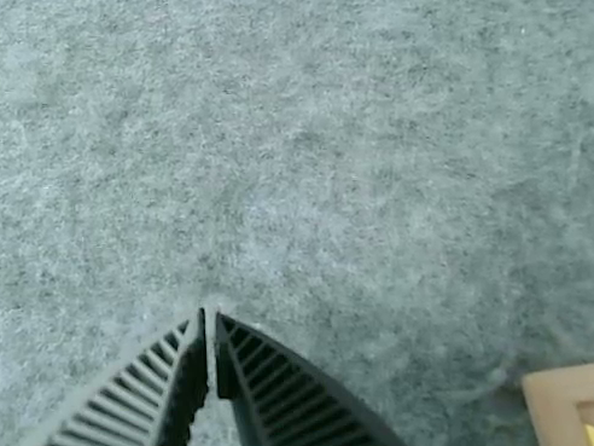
Question: How far does the point at (186,212) lie from the point of view of this shot? A rough figure will do.
Answer: About 191 mm

Question: How far does the point at (318,161) lie from the point of view of this shot? A rough figure will do.
Answer: About 190 mm

Question: How far does the point at (557,133) lie from the point of view of this shot? A rough figure will do.
Answer: About 177 mm

Question: How far does the point at (161,198) lie from the point of view of this shot? A rough figure will do.
Answer: About 195 mm

